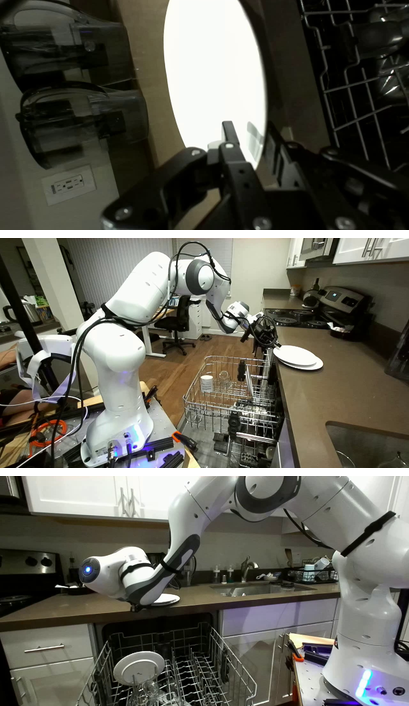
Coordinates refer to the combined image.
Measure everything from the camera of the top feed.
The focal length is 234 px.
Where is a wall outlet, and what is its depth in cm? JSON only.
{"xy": [69, 185], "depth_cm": 65.8}
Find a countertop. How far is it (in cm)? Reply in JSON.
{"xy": [147, 58], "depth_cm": 48.8}
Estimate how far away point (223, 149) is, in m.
0.126
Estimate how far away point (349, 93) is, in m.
0.361
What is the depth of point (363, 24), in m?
0.343
